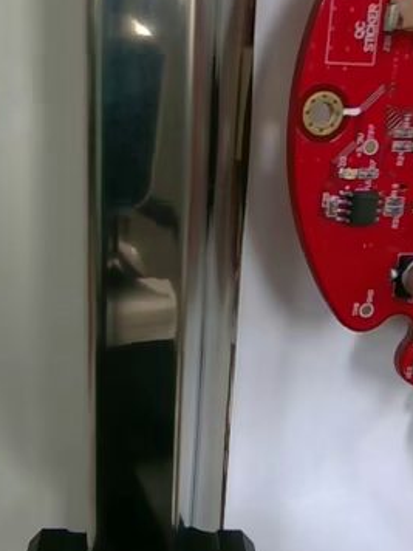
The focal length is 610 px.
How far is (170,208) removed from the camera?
7.1 cm

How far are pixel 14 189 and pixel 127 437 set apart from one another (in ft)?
0.15

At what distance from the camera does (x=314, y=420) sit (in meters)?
0.13

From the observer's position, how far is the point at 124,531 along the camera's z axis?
8.5 centimetres

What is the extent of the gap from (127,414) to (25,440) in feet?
0.15

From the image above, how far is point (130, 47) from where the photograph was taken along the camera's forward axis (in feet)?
0.21

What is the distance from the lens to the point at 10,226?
0.334 ft

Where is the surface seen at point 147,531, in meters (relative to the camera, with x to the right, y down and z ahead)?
(-0.008, 0.036, 0.086)

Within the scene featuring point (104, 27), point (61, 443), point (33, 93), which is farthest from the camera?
point (61, 443)

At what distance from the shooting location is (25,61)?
0.309ft

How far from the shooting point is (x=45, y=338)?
109mm

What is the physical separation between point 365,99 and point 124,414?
0.06m

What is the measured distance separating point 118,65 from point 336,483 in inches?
4.17

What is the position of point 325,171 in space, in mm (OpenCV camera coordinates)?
(20, -17, 104)

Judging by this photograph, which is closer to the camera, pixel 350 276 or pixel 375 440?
pixel 350 276

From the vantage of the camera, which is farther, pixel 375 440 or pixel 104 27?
pixel 375 440

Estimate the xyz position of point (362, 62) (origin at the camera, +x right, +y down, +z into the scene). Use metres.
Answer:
(0.025, -0.034, 0.099)

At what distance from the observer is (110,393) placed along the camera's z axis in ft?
0.26

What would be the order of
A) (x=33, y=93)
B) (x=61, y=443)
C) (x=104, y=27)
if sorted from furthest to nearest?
1. (x=61, y=443)
2. (x=33, y=93)
3. (x=104, y=27)

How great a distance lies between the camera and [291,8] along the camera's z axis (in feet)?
0.36

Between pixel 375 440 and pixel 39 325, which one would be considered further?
pixel 375 440

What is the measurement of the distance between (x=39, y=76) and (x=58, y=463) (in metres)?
0.07
